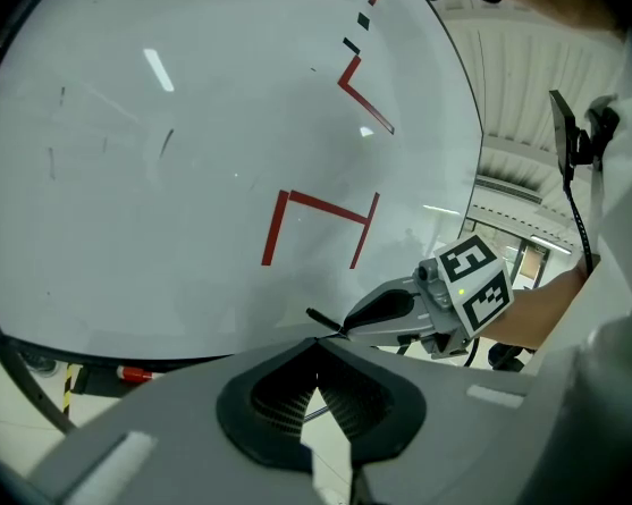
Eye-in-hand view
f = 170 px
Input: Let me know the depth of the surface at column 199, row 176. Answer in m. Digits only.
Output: 0.119
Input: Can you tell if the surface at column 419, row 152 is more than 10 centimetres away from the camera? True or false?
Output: True
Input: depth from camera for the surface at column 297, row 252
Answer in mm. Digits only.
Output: 200
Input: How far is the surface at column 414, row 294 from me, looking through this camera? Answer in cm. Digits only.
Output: 19.7
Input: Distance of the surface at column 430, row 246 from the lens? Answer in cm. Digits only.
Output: 44.8
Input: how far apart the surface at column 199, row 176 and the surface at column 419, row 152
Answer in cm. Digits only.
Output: 35.1
